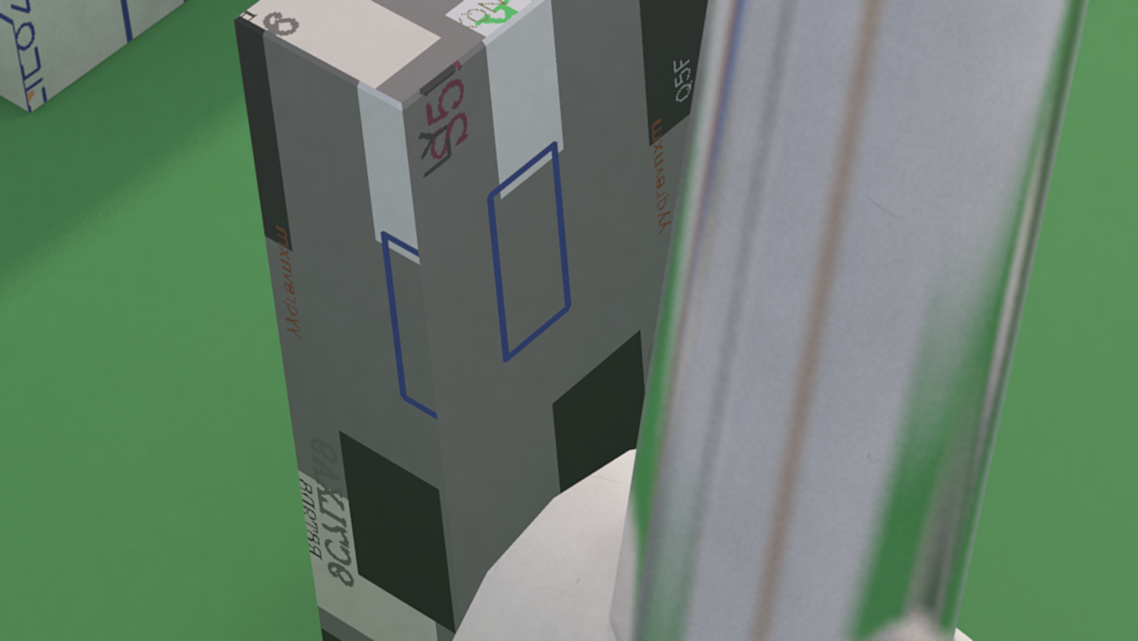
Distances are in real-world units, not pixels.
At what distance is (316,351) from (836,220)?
0.651 ft

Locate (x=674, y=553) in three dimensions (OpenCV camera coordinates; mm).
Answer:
(16, 35, 746)

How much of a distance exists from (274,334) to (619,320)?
0.15m

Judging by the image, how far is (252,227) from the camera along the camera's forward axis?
105.7 cm

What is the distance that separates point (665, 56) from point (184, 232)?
0.21 m

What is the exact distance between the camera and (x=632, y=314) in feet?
2.96

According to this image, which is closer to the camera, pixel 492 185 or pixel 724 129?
pixel 724 129

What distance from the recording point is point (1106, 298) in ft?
3.36

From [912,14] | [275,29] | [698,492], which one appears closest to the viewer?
[912,14]

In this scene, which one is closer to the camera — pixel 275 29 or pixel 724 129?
pixel 724 129

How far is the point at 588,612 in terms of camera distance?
2.537 feet

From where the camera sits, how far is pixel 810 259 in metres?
0.71

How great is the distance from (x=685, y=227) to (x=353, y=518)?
19.7 cm

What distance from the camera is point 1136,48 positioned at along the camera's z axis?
3.549 ft

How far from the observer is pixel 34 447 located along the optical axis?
1013mm

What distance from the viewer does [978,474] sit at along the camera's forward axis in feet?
2.44

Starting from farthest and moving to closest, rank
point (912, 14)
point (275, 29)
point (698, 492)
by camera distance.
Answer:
point (275, 29) → point (698, 492) → point (912, 14)

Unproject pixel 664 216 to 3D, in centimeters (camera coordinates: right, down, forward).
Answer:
(1.7, -1.9, 89.4)

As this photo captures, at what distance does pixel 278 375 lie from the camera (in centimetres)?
102.4

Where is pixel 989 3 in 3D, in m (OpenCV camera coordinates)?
(0.058, -0.044, 0.681)

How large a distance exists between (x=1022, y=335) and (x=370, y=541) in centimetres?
17.6

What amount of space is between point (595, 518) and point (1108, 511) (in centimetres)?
22.4
